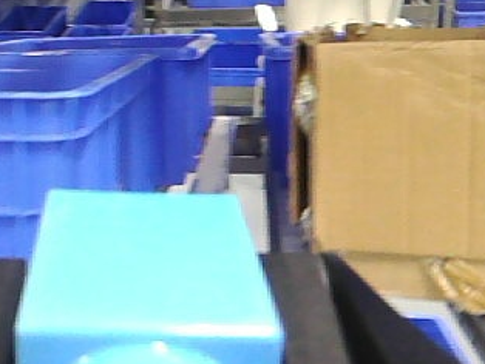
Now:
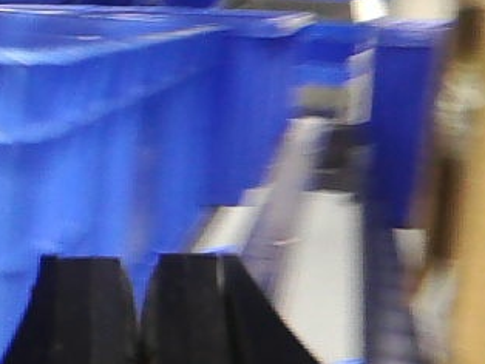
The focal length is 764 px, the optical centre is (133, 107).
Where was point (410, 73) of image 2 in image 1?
[288, 77]
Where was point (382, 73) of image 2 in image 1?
[270, 81]
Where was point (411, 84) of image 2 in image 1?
[289, 85]
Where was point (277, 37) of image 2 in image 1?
[193, 59]
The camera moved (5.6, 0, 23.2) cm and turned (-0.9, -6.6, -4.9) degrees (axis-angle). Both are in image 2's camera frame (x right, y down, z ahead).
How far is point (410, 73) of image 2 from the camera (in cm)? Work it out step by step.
Match in image 1: (288, 77)
Lens distortion: small
With the camera's turn undone = (288, 77) rotated by (0.9, 6.6, 4.9) degrees = (385, 81)
Shift in x = 385 - 410 = -25 px
Pixels from centre = 385 - 133 = 252 px
Depth = (focal length * move right - pixels from centre * move ahead) / shift = (764 * 5.6 - 252 * 23.2) / (-25) = (4278.4 - 5846.4) / (-25) = -1568 / (-25) = 62.7 cm
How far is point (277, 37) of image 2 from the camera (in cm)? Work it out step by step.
Match in image 1: (193, 59)
Lens distortion: small
With the camera's turn undone = (193, 59) rotated by (0.9, 6.6, 4.9) degrees = (287, 55)
Shift in y = 55 - 37 = 18 px
Pixels from centre = 55 - 107 = -52 px
Depth = (focal length * move down - pixels from centre * move ahead) / shift = (764 * 0 - (-52) * 23.2) / 18 = (0 - (-1206.4)) / 18 = 1206.4 / 18 = 67.0 cm
